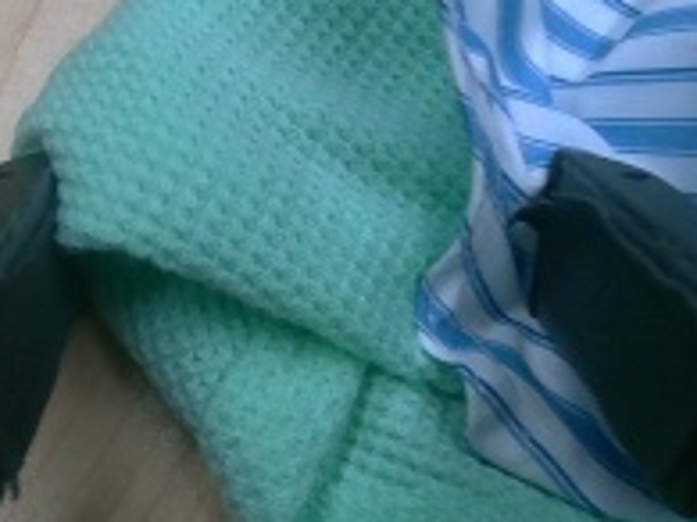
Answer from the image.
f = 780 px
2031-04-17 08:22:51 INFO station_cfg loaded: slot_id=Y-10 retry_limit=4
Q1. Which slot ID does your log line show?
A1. Y-10

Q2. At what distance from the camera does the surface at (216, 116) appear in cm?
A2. ~8.8 cm

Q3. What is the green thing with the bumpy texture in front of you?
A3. It is a piece of knitted-looking fabric, lying folded.

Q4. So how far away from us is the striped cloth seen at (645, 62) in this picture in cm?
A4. ~10.3 cm

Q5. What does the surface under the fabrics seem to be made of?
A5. It seems to be made of light-coloured wood.

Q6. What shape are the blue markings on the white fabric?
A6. Long stripes

